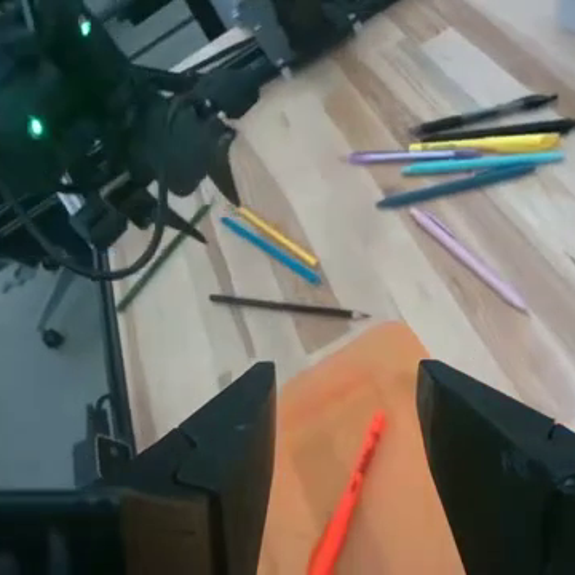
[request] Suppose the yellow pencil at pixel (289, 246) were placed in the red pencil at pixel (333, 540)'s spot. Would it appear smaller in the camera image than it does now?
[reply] no
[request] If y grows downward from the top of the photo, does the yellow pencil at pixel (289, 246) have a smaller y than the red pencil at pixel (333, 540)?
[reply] yes
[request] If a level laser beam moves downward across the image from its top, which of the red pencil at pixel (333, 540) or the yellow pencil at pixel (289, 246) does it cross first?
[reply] the yellow pencil
